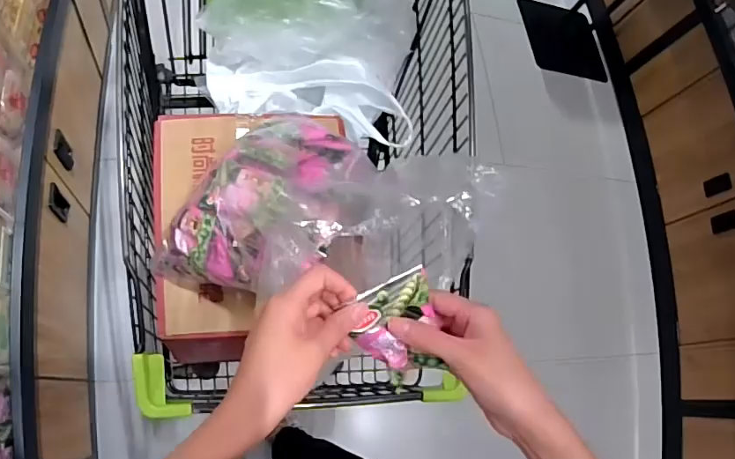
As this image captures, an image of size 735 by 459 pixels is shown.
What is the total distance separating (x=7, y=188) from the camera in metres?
0.712

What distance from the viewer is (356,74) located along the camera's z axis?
0.992m

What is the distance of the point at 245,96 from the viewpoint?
87.9 centimetres

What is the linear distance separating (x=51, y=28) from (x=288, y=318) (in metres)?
0.872

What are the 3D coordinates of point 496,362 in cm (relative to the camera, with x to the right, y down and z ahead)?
(8.6, 8.4, 34.5)

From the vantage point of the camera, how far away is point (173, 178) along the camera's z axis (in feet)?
2.439

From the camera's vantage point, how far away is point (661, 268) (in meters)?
1.833

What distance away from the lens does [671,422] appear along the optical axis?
1.617 metres

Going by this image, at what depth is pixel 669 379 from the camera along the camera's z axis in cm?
172.1

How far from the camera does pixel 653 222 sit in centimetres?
188.3

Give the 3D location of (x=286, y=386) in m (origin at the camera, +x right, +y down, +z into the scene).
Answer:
(-0.049, 0.096, 0.322)

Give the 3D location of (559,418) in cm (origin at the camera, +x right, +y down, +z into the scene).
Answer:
(13.0, 11.9, 32.9)

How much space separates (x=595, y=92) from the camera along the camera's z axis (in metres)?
2.069
